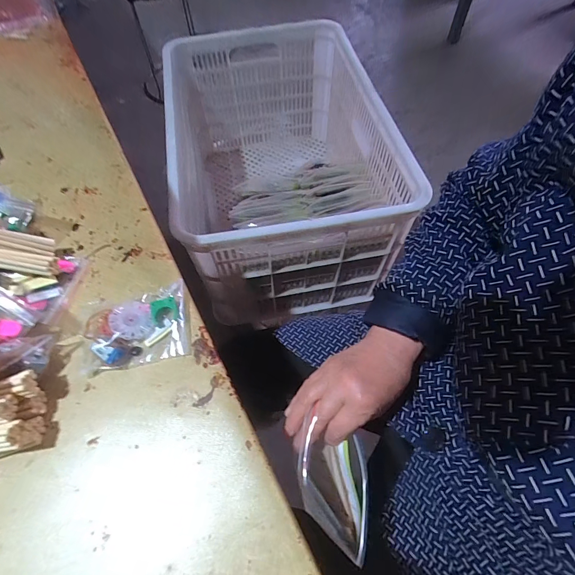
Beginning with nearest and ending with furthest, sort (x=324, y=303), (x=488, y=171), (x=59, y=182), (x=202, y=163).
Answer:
1. (x=488, y=171)
2. (x=59, y=182)
3. (x=324, y=303)
4. (x=202, y=163)

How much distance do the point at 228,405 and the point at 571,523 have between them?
0.241m

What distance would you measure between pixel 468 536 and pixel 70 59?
870 millimetres

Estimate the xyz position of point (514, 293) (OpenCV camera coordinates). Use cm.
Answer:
(16.9, 0.4, 25.5)

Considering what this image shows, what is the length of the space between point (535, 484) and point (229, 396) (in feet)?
0.745

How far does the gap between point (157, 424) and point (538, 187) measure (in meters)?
0.370

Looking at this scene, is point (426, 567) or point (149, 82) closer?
point (426, 567)

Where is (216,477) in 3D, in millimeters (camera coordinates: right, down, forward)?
(-57, 153, 277)

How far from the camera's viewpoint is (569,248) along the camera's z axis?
233 millimetres

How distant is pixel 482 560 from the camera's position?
0.342 meters

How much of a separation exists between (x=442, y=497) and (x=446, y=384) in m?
0.117

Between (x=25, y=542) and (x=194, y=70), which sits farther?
(x=194, y=70)

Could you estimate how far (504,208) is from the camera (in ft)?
1.089

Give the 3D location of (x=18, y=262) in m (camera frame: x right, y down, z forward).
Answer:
(-0.265, -0.025, 0.338)

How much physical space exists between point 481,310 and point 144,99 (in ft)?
6.509

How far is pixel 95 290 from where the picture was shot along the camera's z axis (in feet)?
1.192

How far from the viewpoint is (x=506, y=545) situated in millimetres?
315

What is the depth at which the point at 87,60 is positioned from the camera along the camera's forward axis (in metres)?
1.630

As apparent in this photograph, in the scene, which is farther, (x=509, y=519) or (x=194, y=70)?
(x=194, y=70)

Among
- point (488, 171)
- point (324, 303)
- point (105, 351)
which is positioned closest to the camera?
point (105, 351)

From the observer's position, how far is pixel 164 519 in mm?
266

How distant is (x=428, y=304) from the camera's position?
13.78 inches

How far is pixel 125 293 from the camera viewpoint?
360 millimetres
